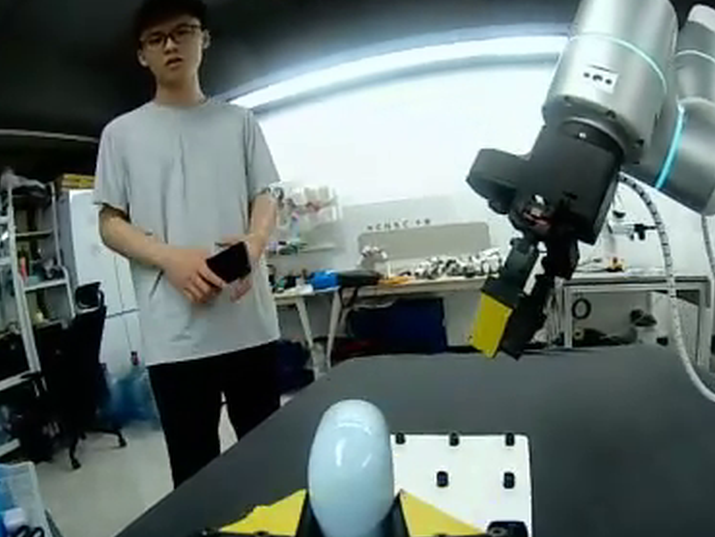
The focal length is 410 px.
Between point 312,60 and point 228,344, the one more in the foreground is point 228,344.
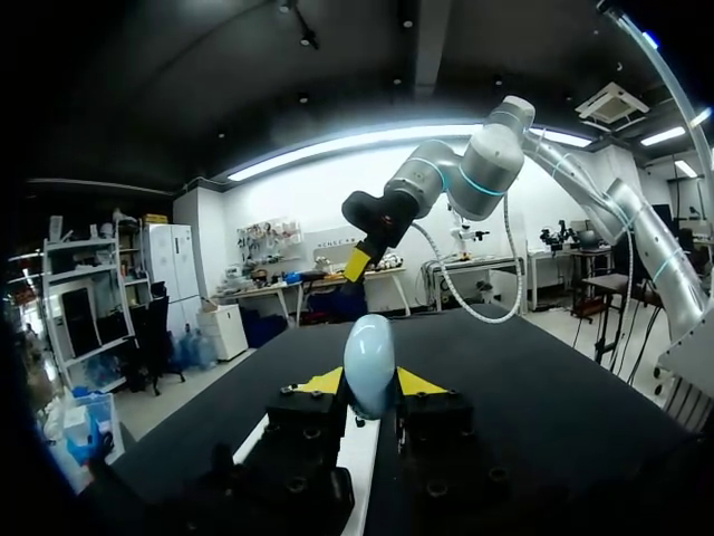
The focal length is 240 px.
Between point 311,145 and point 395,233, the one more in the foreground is point 395,233.
